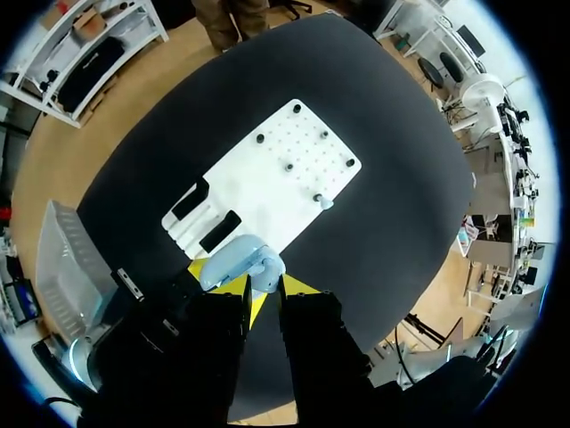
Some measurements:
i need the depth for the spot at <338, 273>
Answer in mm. About 282 millimeters.
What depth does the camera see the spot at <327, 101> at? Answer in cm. About 28.9 centimeters.
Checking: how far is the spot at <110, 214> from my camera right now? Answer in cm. About 25.1 centimeters.
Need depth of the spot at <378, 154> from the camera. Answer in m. About 0.294 meters.
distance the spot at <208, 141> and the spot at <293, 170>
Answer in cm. About 13.9 centimeters.
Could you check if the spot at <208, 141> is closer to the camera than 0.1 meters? No.
